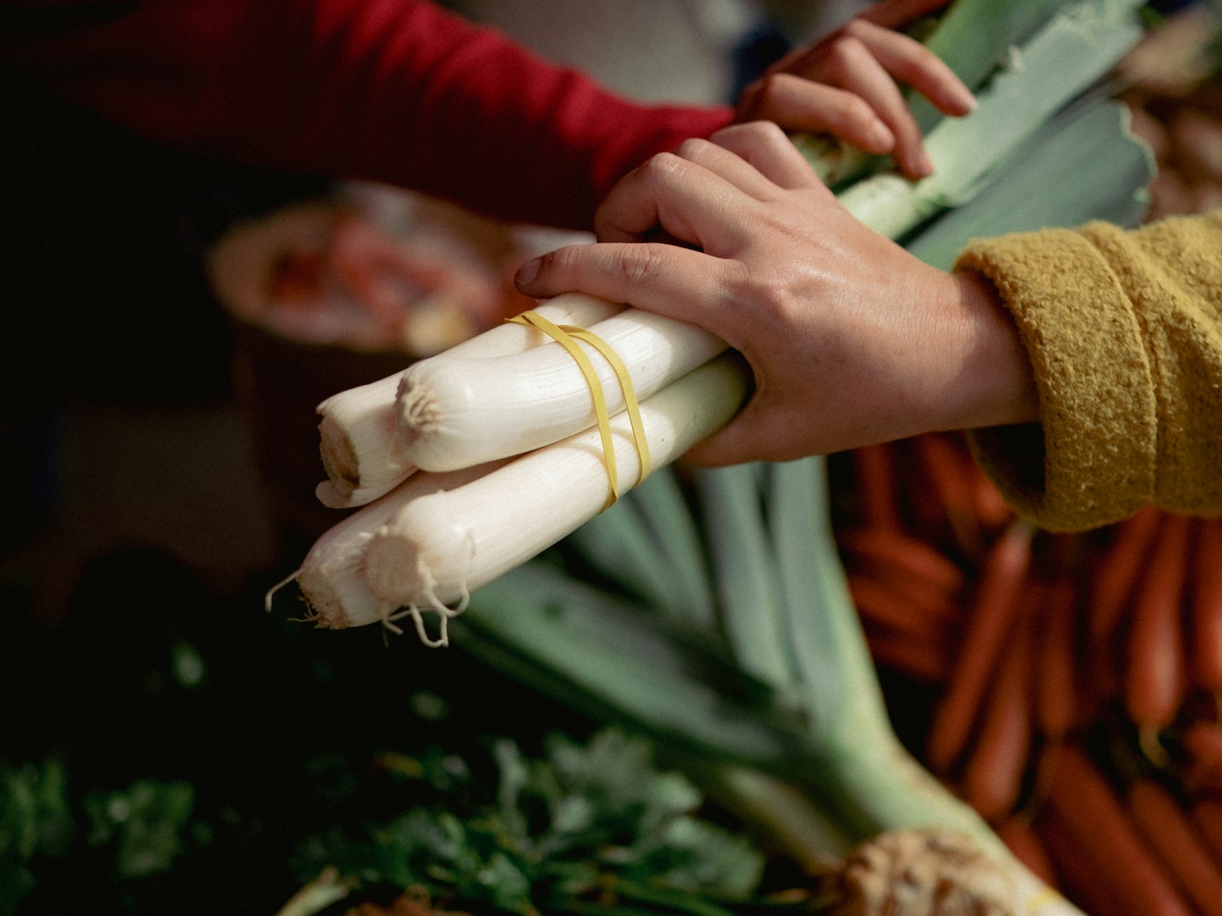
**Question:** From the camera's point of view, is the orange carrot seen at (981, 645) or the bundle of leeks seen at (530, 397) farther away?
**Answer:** The orange carrot

